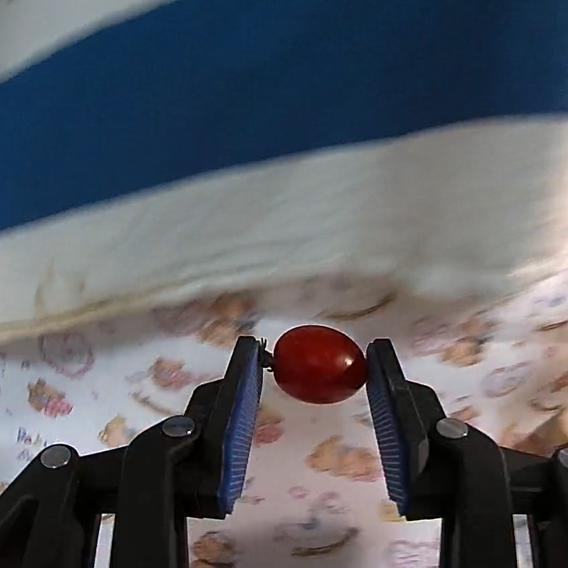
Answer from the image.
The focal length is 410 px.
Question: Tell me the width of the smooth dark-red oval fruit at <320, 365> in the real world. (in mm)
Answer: 27 mm

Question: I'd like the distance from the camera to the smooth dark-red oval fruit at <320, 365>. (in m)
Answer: Estimated at 0.110 m.

